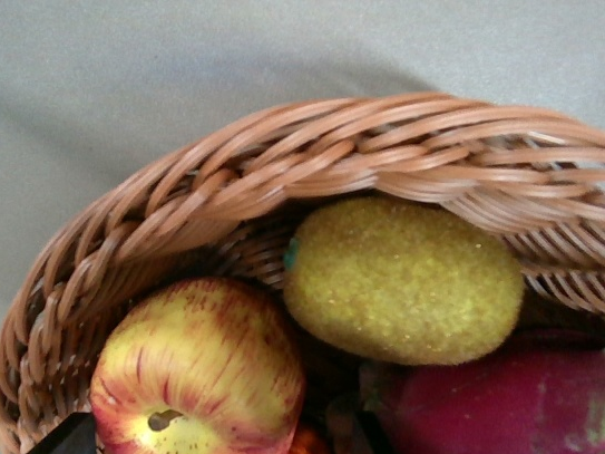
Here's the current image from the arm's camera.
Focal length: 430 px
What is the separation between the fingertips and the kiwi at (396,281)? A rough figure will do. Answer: around 96 mm
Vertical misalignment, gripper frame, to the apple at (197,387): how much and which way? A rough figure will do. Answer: up by 35 mm
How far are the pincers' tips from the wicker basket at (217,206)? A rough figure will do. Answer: around 99 mm
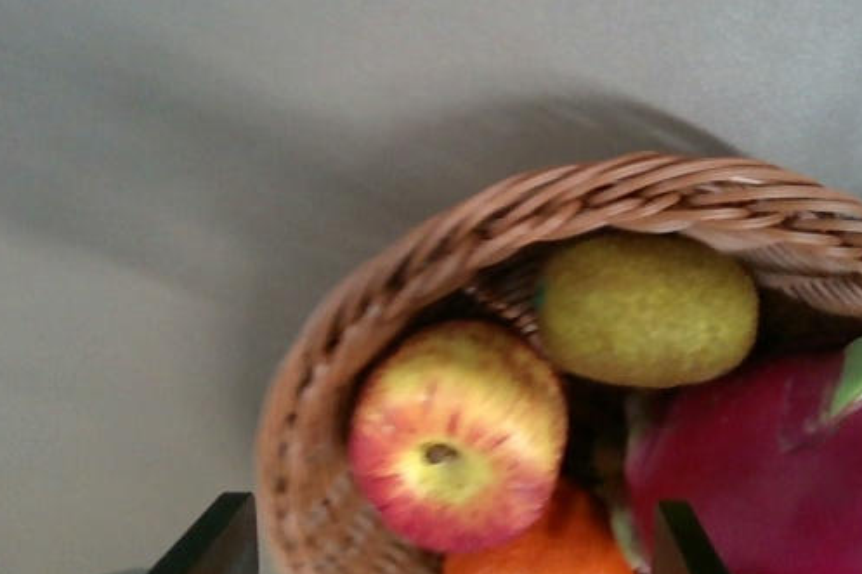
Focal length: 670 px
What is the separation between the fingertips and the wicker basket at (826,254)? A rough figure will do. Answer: around 125 mm
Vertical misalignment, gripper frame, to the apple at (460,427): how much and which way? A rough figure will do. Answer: up by 17 mm
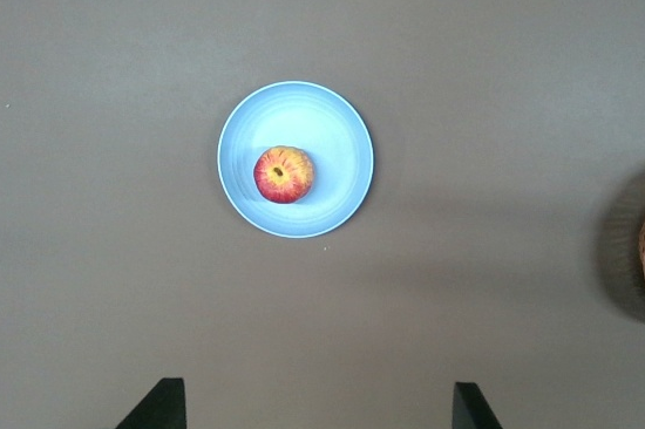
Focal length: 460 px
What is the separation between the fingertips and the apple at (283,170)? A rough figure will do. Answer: around 412 mm
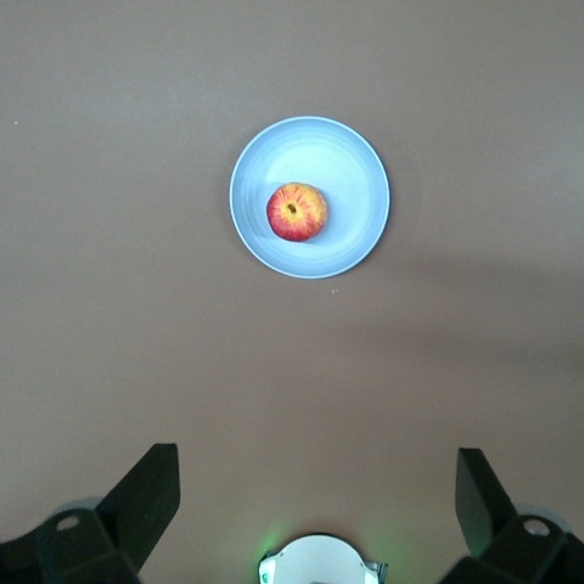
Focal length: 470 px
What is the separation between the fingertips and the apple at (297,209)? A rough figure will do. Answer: around 425 mm
